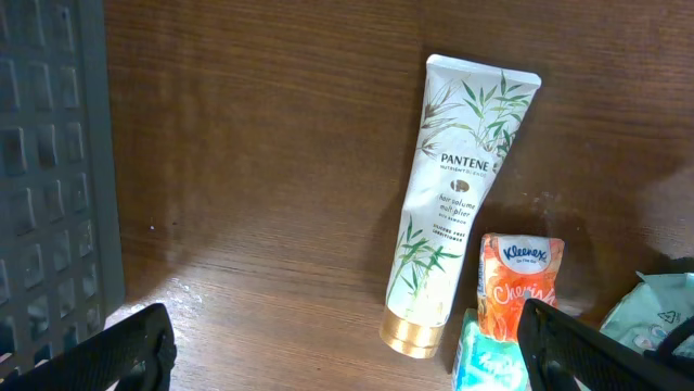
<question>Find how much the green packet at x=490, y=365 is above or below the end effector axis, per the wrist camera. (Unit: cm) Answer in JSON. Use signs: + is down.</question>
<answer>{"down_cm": 16.6}</answer>
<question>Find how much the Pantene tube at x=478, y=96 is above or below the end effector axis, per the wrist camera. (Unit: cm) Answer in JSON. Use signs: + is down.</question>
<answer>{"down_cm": -2.9}</answer>
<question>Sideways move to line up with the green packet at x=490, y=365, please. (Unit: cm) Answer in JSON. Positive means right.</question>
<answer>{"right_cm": 11.2}</answer>
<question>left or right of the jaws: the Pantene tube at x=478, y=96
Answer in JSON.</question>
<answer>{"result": "right"}</answer>
